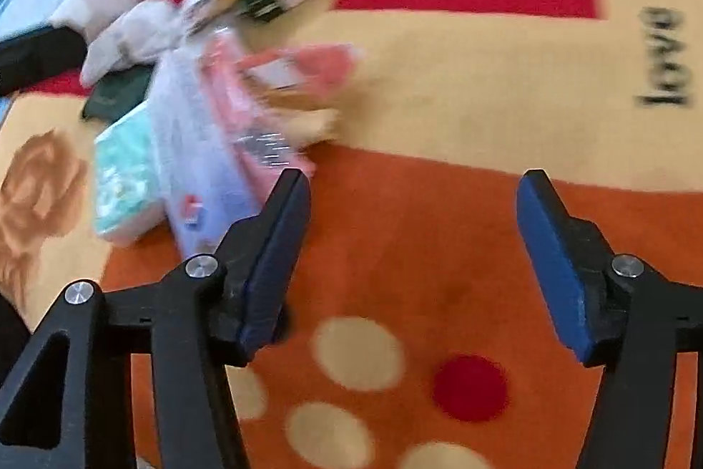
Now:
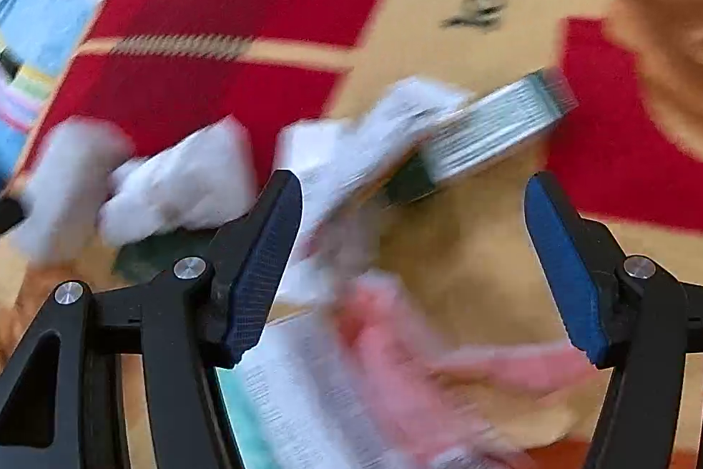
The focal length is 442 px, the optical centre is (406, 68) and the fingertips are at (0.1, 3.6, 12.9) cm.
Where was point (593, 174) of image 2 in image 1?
out of view
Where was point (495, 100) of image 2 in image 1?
out of view
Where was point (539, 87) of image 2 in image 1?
out of view
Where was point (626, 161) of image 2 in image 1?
out of view
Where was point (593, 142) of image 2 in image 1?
out of view
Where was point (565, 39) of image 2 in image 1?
out of view
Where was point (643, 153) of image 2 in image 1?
out of view
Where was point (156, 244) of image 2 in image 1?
[115, 80]
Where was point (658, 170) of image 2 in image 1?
out of view
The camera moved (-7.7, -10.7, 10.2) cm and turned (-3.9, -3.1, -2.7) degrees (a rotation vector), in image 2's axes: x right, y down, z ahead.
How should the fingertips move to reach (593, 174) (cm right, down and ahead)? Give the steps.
In image 1: out of view, so can't triangulate
Depth ~ 15.7 cm
Right of the camera ~ 7.2 cm
Down from the camera ~ 4.1 cm
From the fingertips = (right, down, depth) - fingertips = (7.2, 4.1, 15.7) - (0.1, 3.6, 12.9) = (7.1, 0.5, 2.8) cm
Between the fingers? no
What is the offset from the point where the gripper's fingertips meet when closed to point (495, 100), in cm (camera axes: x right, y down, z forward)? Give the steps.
In image 1: out of view, so can't triangulate
Depth ~ 16.2 cm
Right of the camera = (x - centre x) * depth / focal length = (495 - 406) * 16.2 / 442 = 3.3 cm
Down from the camera = (y - centre y) * depth / focal length = (100 - 68) * 16.2 / 442 = 1.2 cm
From the fingertips = (right, down, depth) - fingertips = (3.3, 1.2, 16.2) - (0.1, 3.6, 12.9) = (3.2, -2.4, 3.3) cm
Between the fingers? no
